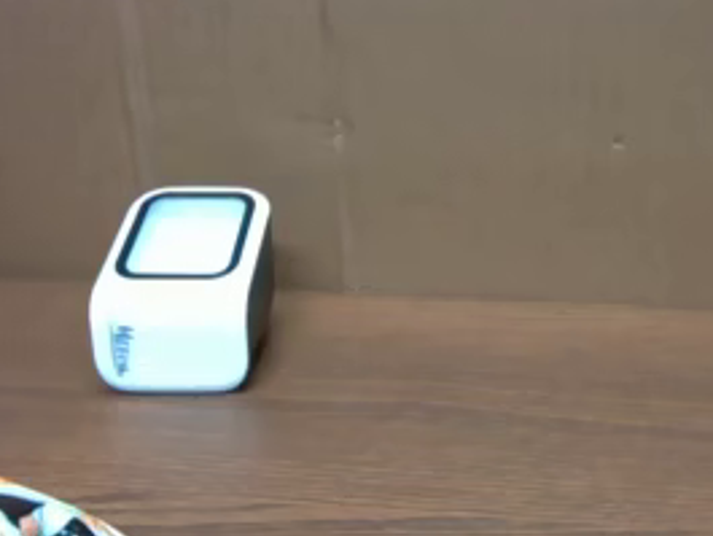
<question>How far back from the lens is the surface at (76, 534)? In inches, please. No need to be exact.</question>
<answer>Approx. 13 inches</answer>
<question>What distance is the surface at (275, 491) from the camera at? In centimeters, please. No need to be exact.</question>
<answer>Approx. 43 centimeters</answer>
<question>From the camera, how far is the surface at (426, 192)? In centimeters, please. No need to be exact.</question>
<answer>Approx. 62 centimeters</answer>
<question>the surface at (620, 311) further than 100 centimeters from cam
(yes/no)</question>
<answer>No</answer>
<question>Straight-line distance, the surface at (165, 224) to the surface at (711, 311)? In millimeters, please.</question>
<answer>Approx. 371 millimeters</answer>
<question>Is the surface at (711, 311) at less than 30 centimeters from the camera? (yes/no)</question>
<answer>No</answer>
